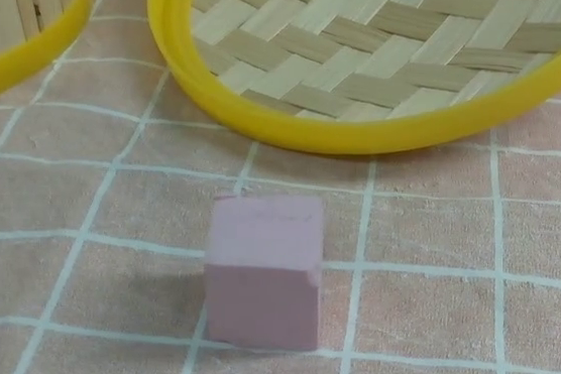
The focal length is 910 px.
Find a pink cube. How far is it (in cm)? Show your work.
Position in the image: (266, 228)
Opposite edges: (259, 347), (266, 196)
Span in pixels = sqrt((266 - 259)^2 + (347 - 196)^2) = 151 px
Actual span: about 4.7 cm
Distance from the camera = focal length * actual span / span in pixels = 910 * 4.7 / 151 = 28.3 cm
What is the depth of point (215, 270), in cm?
26.3
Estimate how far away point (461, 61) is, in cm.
37.0
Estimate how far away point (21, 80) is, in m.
0.391
